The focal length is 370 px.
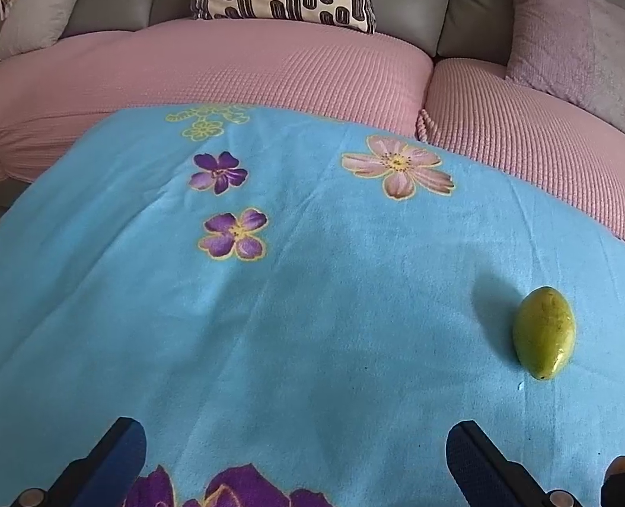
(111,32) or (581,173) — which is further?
(111,32)

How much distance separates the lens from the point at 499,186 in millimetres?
268

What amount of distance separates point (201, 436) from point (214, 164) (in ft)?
0.61

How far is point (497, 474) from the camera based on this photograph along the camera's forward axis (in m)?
0.07

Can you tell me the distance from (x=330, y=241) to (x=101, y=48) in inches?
27.22

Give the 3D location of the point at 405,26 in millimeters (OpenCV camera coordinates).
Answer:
(210, -516, 684)

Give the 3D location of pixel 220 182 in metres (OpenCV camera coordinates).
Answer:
(-0.060, -0.049, 0.236)

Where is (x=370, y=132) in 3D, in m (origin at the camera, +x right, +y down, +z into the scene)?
(0.050, -0.106, 0.300)

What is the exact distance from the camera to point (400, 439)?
13.7cm

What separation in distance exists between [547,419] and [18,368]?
0.897ft

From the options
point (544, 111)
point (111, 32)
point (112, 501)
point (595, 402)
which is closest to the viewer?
point (112, 501)

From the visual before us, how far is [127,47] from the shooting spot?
52.7 centimetres

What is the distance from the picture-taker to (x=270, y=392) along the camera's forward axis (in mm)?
146

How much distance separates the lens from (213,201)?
22.3cm

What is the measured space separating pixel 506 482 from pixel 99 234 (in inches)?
9.19

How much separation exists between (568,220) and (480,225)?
0.11 metres

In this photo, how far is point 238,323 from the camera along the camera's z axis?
16.8 cm

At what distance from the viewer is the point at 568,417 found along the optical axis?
0.14 meters

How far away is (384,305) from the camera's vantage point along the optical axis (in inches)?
7.20

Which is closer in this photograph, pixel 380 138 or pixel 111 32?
pixel 380 138

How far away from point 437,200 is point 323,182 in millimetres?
82

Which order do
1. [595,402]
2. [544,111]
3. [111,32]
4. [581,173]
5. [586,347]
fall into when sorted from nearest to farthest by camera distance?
[595,402]
[586,347]
[581,173]
[544,111]
[111,32]

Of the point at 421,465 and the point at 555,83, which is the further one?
the point at 555,83
